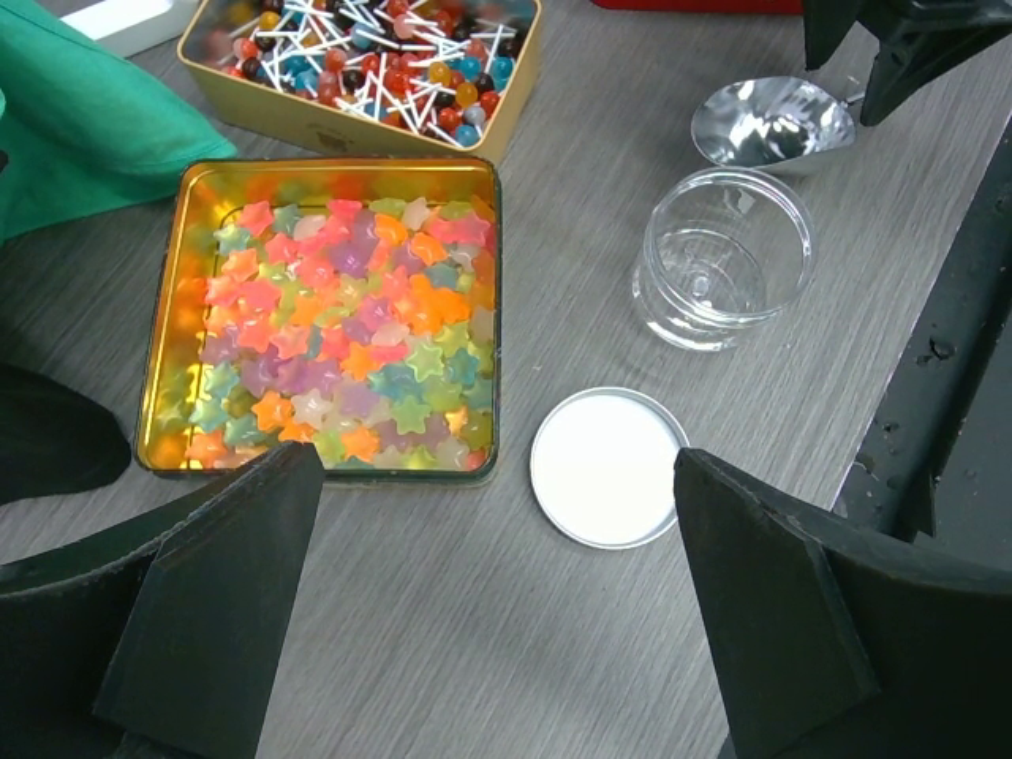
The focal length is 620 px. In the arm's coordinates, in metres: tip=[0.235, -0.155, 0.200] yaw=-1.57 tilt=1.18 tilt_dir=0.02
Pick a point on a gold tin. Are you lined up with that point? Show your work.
Gold tin: at (215, 188)
Where the gripper would land if lowered straight down: (512, 523)
Error right in the image: about -0.165 m
Error up in the image: about 0.181 m
Image right, in the arm's axes = (cos(yaw), sin(yaw)) = (cos(-1.57), sin(-1.57)) = (0.001, -1.000)
Image up, in the arm's axes = (-sin(yaw), cos(yaw)) = (1.000, 0.001)
Move = error right * image right + error up * image up = -0.165 * (0.001, -1.000) + 0.181 * (1.000, 0.001) = (0.181, 0.165) m
New position = tip + move = (0.235, -0.155) + (0.181, 0.165) = (0.416, 0.010) m
Distance to move = sqrt(0.181^2 + 0.165^2) = 0.245 m
Lined up (within 0.02 m)? 0.245 >= 0.02, so no
